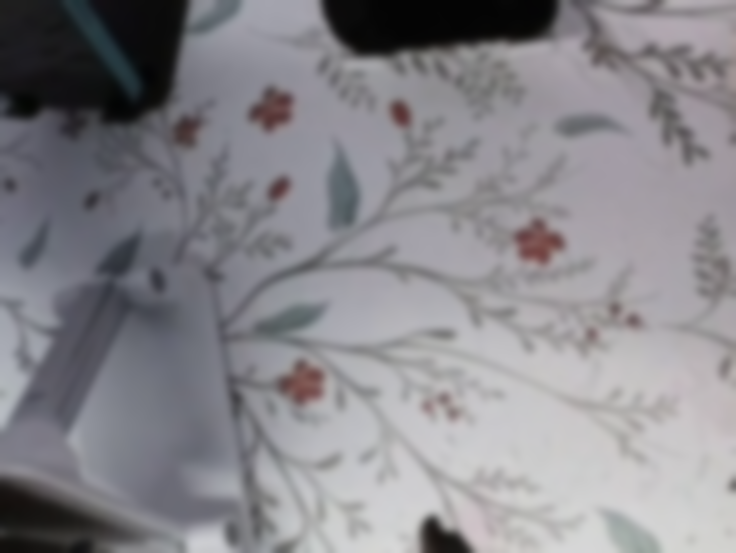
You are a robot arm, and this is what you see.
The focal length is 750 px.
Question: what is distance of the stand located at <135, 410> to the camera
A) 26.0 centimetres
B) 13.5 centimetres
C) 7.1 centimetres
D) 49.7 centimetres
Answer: A)

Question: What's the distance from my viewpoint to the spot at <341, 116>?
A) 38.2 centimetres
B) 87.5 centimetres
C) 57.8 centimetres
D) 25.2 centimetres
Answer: D)

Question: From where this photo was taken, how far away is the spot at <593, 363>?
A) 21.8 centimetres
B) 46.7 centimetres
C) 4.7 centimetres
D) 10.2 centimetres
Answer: A)

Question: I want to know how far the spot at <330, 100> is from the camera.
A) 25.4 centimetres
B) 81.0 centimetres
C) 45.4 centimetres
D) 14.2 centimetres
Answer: A)

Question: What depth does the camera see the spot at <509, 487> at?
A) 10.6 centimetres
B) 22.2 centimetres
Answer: B)

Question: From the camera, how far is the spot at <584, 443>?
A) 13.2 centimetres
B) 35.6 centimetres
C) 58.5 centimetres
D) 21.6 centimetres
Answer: D)

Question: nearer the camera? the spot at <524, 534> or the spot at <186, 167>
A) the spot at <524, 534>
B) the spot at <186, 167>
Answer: A)

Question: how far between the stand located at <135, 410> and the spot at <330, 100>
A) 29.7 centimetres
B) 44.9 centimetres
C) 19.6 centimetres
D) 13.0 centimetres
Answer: D)

